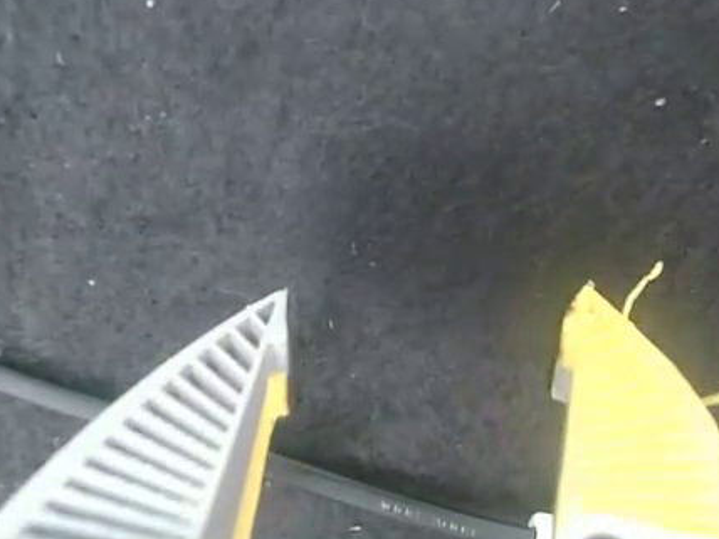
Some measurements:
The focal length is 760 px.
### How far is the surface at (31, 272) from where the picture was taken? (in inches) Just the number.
5

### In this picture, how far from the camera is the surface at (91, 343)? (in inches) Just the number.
6

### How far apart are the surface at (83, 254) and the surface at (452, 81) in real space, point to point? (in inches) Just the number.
3

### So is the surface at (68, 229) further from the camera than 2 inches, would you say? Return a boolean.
true

